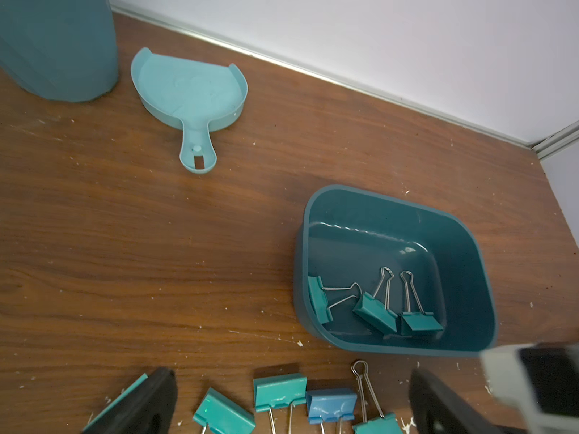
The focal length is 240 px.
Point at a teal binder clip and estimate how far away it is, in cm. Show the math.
Pixel: (279, 392)
Edges: (255, 406), (305, 402)
Apparent size = sqrt((305 - 255)^2 + (406 - 402)^2) = 50 px
Actual size: about 5.1 cm
Distance from the camera = focal length * actual size / apparent size = 240 * 5.1 / 50 = 24.5 cm
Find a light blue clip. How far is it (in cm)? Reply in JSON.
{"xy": [330, 404], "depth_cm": 25.0}
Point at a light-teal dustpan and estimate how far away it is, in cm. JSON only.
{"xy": [193, 94], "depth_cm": 33.7}
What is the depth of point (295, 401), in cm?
24.5
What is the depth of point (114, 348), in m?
0.22
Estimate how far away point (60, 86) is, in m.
0.26
